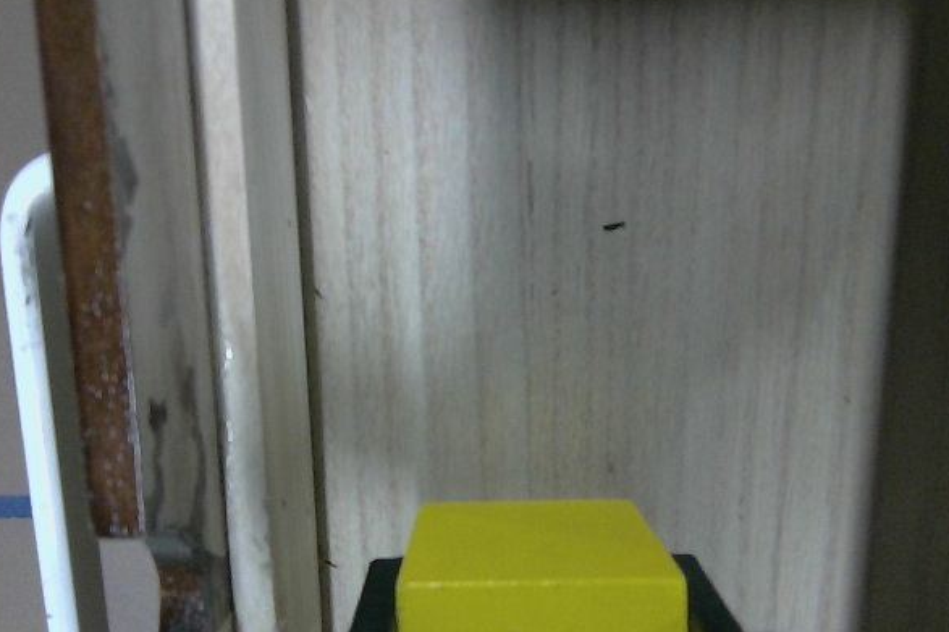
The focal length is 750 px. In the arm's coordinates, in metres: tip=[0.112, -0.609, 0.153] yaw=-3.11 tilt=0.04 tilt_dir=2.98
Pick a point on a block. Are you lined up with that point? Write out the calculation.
Block: at (539, 606)
Going straight down, the gripper lands at: (531, 596)
Gap right in the image ≈ -0.003 m
Gap up in the image ≈ 0.015 m
Image right, in the arm's axes = (cos(yaw), sin(yaw)) = (cos(-3.11), sin(-3.11)) = (-1.000, -0.032)
Image up, in the arm's axes = (-sin(yaw), cos(yaw)) = (0.032, -1.000)
Move = gap right × image right + gap up × image up = -0.003 × (-1.000, -0.032) + 0.015 × (0.032, -1.000) = (0.003, -0.015) m
Target = tip + move = (0.112, -0.609) + (0.003, -0.015) = (0.115, -0.624) m
Distance to move = √(0.003² + (-0.015)²) = 0.015 m
Lined up (within 0.02 m)? 0.015 < 0.02, so yes
